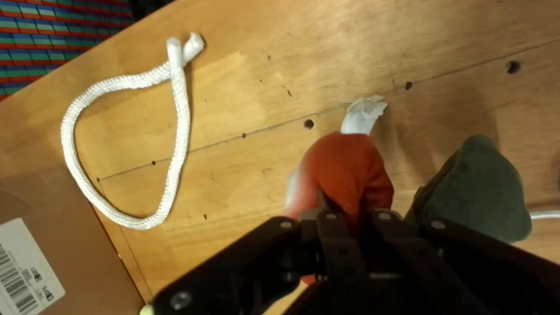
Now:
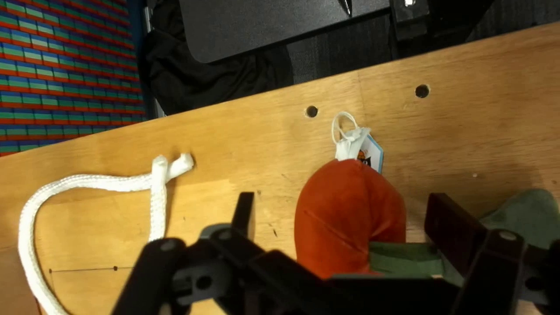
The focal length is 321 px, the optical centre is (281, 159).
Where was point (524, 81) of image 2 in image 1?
out of view
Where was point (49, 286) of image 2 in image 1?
[100, 193]
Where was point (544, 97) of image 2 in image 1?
out of view
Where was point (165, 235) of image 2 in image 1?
[192, 120]
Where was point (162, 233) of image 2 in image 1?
[187, 118]
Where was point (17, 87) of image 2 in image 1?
[24, 45]
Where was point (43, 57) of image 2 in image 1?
[40, 12]
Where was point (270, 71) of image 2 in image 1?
out of view
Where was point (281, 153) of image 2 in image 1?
[284, 12]
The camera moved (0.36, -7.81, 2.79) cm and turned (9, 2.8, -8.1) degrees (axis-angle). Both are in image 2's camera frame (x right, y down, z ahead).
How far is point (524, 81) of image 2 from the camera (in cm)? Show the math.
Same point in image 1: out of view, so can't triangulate
Estimated depth: about 20.7 cm
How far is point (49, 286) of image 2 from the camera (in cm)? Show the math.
Same point in image 1: (100, 193)
Lens distortion: small
Corrected for the turn = (100, 193) rotated by (-9, -2.8, 8.1) degrees = (67, 218)
Parallax in y = 218 - 286 = -68 px
Pixels from centre = 218 - 159 = 59 px
Depth = (focal length * move down - pixels from centre * move ahead) / parallax = (321 * (-7.81) - 59 * 2.79) / (-68) = (-2507.01 - 164.61) / (-68) = -2671.62 / (-68) = 39.3 cm
